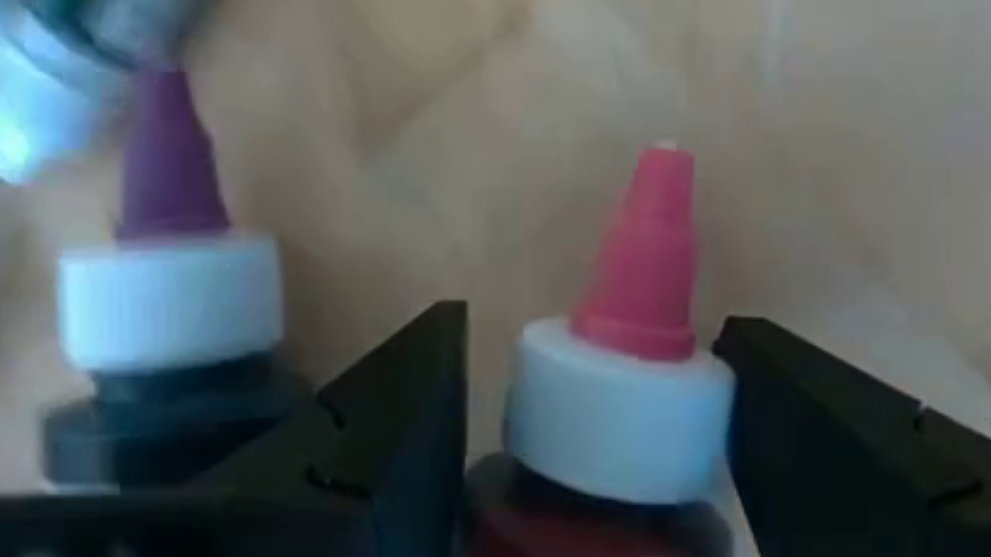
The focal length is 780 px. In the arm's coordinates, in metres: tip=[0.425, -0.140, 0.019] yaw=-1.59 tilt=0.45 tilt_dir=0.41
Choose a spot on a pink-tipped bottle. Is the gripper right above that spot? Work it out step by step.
Pink-tipped bottle: at (625, 354)
Spot straight below the gripper: (601, 340)
Error right in the image ≈ 0.006 m
Error up in the image ≈ 0.001 m
Image right, in the arm's axes = (cos(yaw), sin(yaw)) = (cos(-1.59), sin(-1.59)) = (-0.019, -1.000)
Image up, in the arm's axes = (-sin(yaw), cos(yaw)) = (1.000, -0.019)
Move = error right × image right + error up × image up = 0.006 × (-0.019, -1.000) + 0.001 × (1.000, -0.019) = (0.001, -0.006) m
New position = tip + move = (0.425, -0.140) + (0.001, -0.006) = (0.426, -0.146) m
Distance to move = √(0.001² + (-0.006)²) = 0.006 m
Lined up (within 0.02 m)? 0.006 < 0.02, so yes
